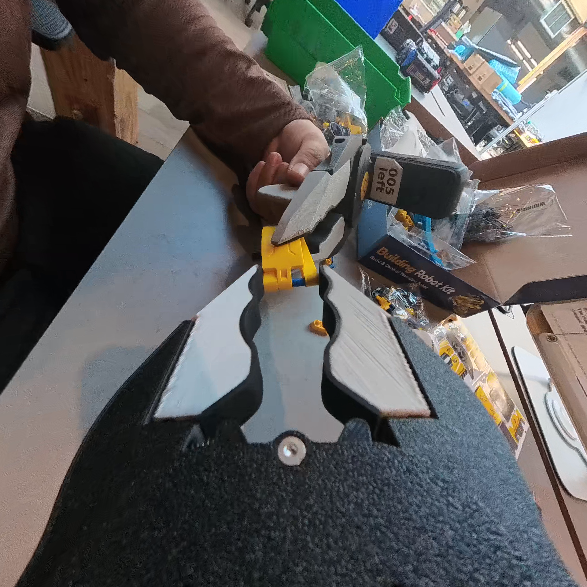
What distance separates pixel [160, 277] from the camera? A rough figure will do. Answer: 8 inches
Which is nearer to the camera, would you say: pixel [555, 66] or pixel [485, 518]? Answer: pixel [485, 518]
Which sits in front relative to the camera, pixel [111, 41] or pixel [4, 97]? Answer: pixel [4, 97]
